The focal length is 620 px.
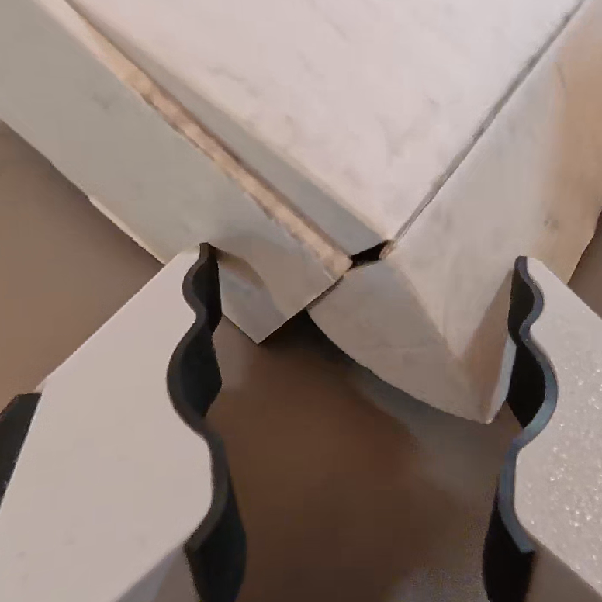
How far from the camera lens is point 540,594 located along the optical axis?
6.7 cm

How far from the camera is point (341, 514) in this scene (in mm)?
161

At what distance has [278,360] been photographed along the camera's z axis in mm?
178

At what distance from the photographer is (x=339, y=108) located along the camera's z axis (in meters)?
0.132

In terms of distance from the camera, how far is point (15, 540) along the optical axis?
74mm

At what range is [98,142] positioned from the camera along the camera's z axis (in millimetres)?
150

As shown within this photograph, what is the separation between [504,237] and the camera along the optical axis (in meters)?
0.148

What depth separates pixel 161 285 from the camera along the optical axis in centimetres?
12.0

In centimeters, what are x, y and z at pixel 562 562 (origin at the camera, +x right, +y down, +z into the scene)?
(2.9, 2.9, 6.4)

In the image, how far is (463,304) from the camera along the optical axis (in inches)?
5.43

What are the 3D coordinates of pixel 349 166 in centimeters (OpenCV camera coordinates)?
(1.1, -2.7, 12.6)
